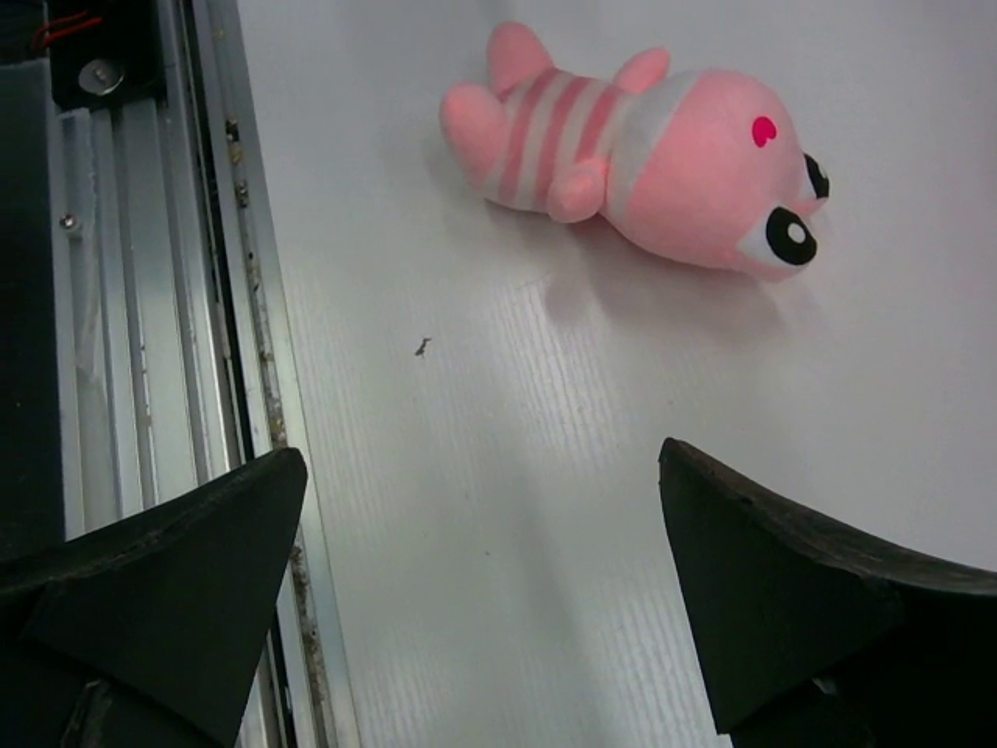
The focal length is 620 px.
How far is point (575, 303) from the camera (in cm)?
34.0
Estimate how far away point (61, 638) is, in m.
0.068
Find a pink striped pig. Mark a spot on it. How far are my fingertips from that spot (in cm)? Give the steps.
Where the fingertips would meet: pixel (480, 458), depth ~ 14.9 cm
Pink striped pig: pixel (690, 159), depth ~ 26.7 cm
Forward = object depth - fingertip depth = 26.7 - 14.9 = 11.8 cm
Right of the fingertips ~ 8.8 cm
Down from the fingertips ~ -11.5 cm
Straight-line distance = sqrt(forward**2 + right**2 + down**2) = sqrt(11.8**2 + 8.8**2 + (-11.5)**2) = 18.7 cm
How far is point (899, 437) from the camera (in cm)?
31.0
